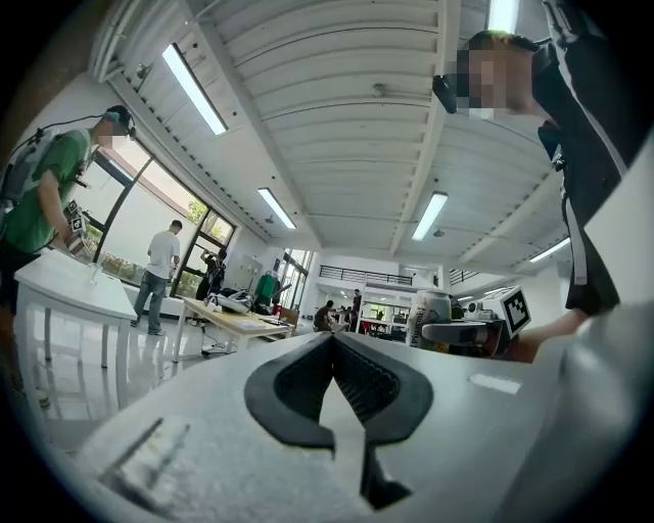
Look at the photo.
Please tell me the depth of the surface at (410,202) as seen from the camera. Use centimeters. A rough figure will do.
203 centimeters
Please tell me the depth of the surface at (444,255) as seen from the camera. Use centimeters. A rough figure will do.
344 centimeters
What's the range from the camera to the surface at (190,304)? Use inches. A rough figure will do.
48 inches
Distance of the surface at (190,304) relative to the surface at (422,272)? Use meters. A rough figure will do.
5.55 meters
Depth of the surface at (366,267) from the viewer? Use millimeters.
4765 millimeters
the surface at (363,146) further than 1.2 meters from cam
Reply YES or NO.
YES
